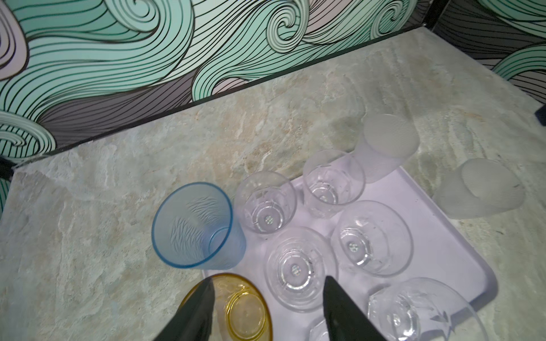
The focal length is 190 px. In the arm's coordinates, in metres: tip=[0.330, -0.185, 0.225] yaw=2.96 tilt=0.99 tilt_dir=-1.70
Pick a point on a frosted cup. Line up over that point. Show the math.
Frosted cup: at (480, 189)
Going straight down, the gripper lands at: (279, 290)
Offset right in the picture ≈ 0.276 m
Offset up in the picture ≈ 0.108 m
Picture right, in the arm's axes = (cos(yaw), sin(yaw)) = (cos(2.96), sin(2.96)) = (-0.984, 0.181)
Picture up, in the arm's axes = (-sin(yaw), cos(yaw)) = (-0.181, -0.984)
Move = offset right · picture right + offset up · picture up = 0.276 · (-0.984, 0.181) + 0.108 · (-0.181, -0.984) = (-0.291, -0.056) m
Goal = tip + move = (0.330, -0.185) + (-0.291, -0.056) = (0.039, -0.241) m
Length of the move = √((-0.291)² + (-0.056)²) = 0.296 m
Lined up before the move (within 0.02 m)? 0.296 ≥ 0.02, so no
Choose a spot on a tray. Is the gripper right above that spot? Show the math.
Tray: at (446, 259)
Going straight down, the gripper lands at: (279, 290)
Offset right in the picture ≈ 0.254 m
Offset up in the picture ≈ 0.036 m
Picture right, in the arm's axes = (cos(yaw), sin(yaw)) = (cos(2.96), sin(2.96)) = (-0.984, 0.181)
Picture up, in the arm's axes = (-sin(yaw), cos(yaw)) = (-0.181, -0.984)
Move = offset right · picture right + offset up · picture up = 0.254 · (-0.984, 0.181) + 0.036 · (-0.181, -0.984) = (-0.256, 0.011) m
Goal = tip + move = (0.330, -0.185) + (-0.256, 0.011) = (0.074, -0.174) m
Length of the move = √((-0.256)² + 0.011²) = 0.256 m
Lined up (within 0.02 m)? 0.256 ≥ 0.02, so no
